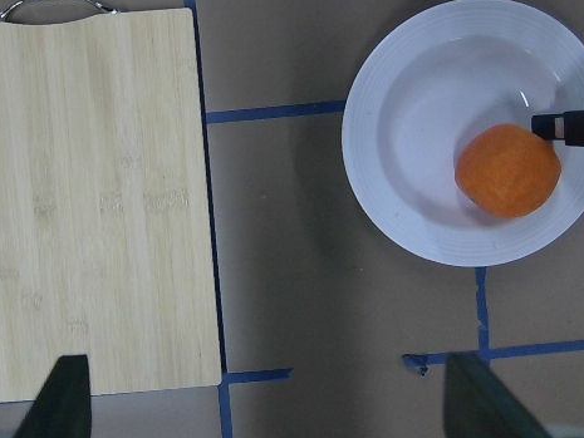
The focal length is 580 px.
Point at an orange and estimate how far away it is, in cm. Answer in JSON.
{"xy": [508, 170], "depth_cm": 45.7}
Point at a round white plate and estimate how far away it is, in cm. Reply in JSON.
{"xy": [471, 64], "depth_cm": 49.6}
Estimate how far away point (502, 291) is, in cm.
52.8
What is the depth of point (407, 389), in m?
0.534
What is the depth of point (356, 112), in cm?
47.8
